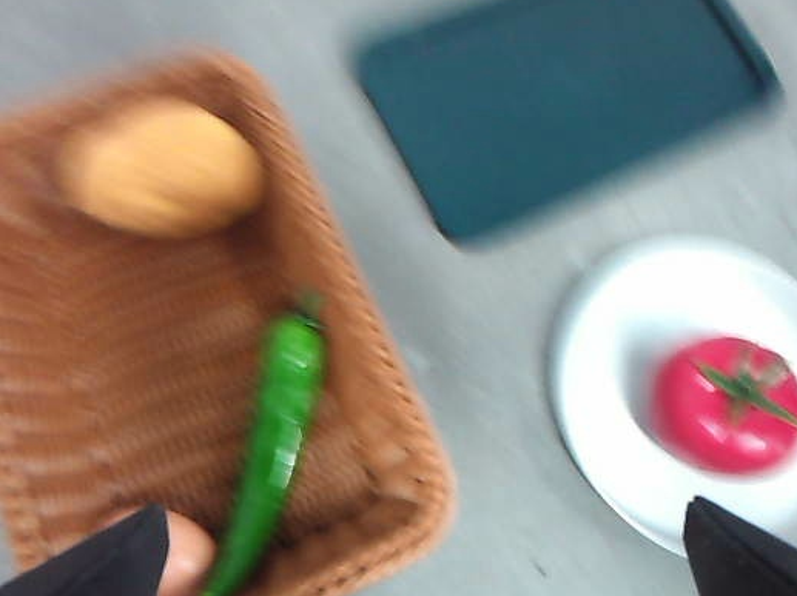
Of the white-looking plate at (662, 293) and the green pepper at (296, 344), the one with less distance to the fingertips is the green pepper.
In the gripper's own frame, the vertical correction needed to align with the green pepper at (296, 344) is 5.6 centimetres down.
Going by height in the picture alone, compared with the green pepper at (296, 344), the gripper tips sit lower.
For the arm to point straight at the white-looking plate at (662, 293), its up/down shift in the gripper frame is 5.0 centimetres down.
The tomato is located 28.6 centimetres from the end effector's fingertips.
